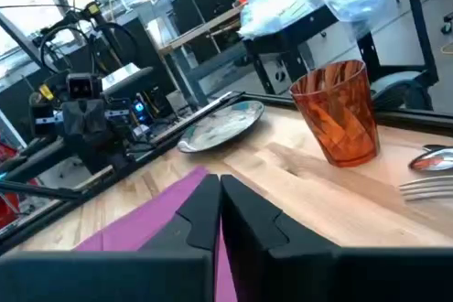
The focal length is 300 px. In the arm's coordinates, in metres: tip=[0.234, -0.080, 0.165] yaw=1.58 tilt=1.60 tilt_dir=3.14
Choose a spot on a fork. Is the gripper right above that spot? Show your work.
Fork: at (452, 186)
Where the gripper would land: below the picture
Error right in the picture ≈ 0.180 m
Error up in the picture ≈ 0.159 m
Picture right, in the arm's axes = (cos(yaw), sin(yaw)) = (cos(1.58), sin(1.58)) = (-0.009, 1.000)
Picture up, in the arm's axes = (-sin(yaw), cos(yaw)) = (-1.000, -0.009)
Move = error right × picture right + error up × picture up = 0.180 × (-0.009, 1.000) + 0.159 × (-1.000, -0.009) = (-0.161, 0.179) m
Goal = tip + move = (0.234, -0.080) + (-0.161, 0.179) = (0.073, 0.099) m
Length of the move = √((-0.161)² + 0.179²) = 0.241 m
Lined up (within 0.02 m)? 0.241 ≥ 0.02, so no
